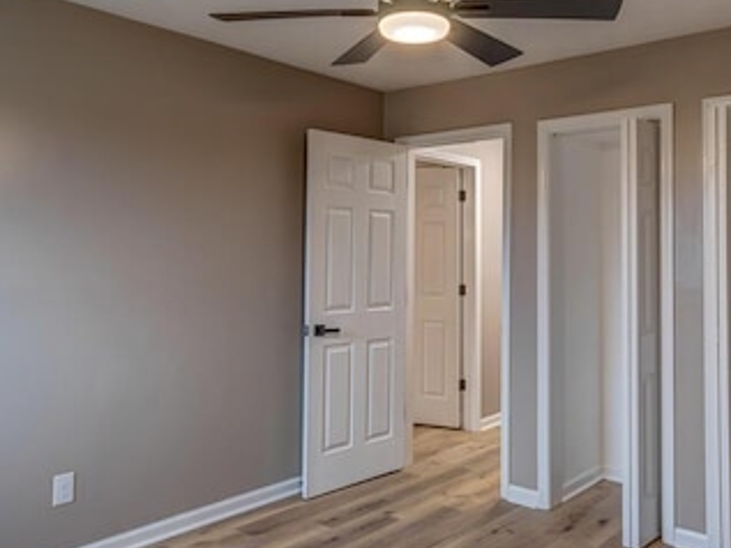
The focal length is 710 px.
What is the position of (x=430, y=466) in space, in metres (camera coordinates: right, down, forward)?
(0.44, 1.24, 4.72)

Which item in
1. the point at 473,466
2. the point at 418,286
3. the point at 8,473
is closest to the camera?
the point at 8,473

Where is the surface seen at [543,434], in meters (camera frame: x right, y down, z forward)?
(0.98, 0.87, 3.90)

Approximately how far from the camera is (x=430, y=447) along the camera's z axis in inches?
203

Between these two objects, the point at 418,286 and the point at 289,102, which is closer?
the point at 289,102

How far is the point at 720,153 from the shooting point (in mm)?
3025

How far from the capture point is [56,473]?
3.30 meters

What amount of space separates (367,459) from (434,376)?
1424 millimetres

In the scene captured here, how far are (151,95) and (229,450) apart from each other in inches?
73.0

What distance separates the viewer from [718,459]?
10.1ft

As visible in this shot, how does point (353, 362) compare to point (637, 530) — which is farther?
point (353, 362)

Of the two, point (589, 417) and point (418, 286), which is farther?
point (418, 286)

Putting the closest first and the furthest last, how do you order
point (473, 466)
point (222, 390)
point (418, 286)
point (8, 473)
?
point (8, 473) < point (222, 390) < point (473, 466) < point (418, 286)

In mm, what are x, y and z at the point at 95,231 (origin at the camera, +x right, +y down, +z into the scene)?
(-1195, -203, 3367)

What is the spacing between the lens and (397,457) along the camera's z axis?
4594mm

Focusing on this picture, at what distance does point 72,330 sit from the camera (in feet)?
10.9

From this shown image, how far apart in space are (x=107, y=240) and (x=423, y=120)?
2.04 metres

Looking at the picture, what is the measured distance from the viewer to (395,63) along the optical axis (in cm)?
396

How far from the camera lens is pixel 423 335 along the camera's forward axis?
5.75 meters

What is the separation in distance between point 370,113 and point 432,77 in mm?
553

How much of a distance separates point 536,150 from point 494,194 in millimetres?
1767

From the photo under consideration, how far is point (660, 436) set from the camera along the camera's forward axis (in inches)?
135

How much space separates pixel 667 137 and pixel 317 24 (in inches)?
70.0
